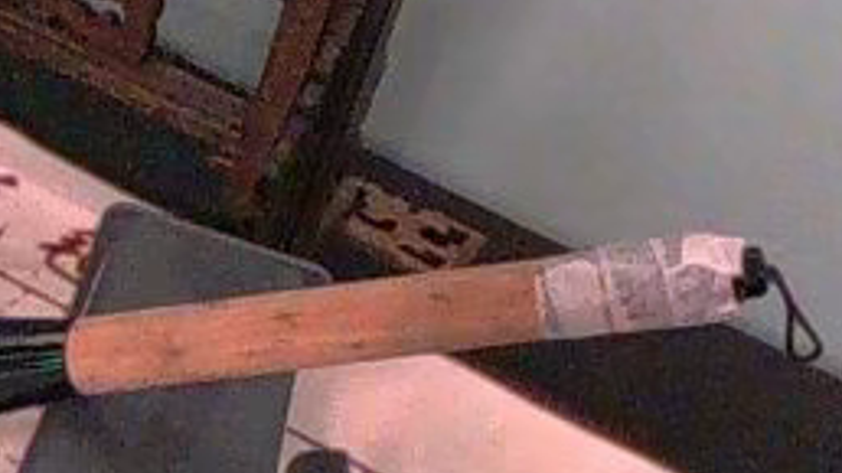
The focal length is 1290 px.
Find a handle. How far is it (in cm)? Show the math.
Pixel: (683, 278)
Endpoints: (65, 358), (745, 273)
Apparent size = sqrt((745 - 65)**2 + (358 - 273)**2) = 685 px
Physical size ~ 11.4 cm
Distance = focal length * physical size / apparent size = 1290 * 11.4 / 685 = 21.5 cm
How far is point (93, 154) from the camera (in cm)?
39.4
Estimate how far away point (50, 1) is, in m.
0.338
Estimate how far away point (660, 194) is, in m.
0.445
